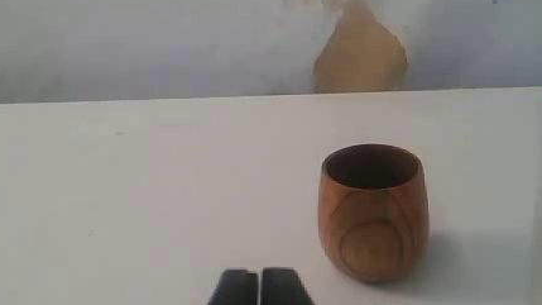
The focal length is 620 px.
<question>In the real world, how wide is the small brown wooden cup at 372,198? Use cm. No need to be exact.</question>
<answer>7 cm.</answer>
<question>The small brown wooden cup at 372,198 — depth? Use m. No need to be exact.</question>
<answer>0.39 m.</answer>
